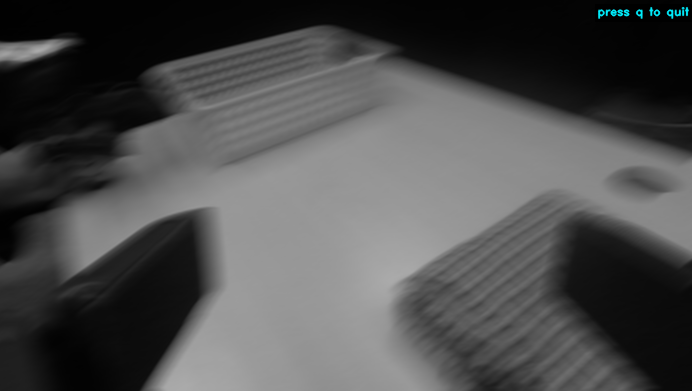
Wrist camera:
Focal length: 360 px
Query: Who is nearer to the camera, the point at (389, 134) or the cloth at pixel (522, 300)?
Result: Closer: the cloth at pixel (522, 300)
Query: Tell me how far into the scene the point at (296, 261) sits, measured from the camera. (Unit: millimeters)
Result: The point at (296, 261) sits about 324 millimeters away.
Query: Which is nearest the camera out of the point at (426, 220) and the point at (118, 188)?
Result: The point at (426, 220) is in front.
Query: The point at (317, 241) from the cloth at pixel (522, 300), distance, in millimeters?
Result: Estimated: 182 millimeters.
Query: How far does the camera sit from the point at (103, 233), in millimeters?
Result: The depth is 369 millimeters.
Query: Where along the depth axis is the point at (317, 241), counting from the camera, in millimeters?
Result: Looks like 342 millimeters.
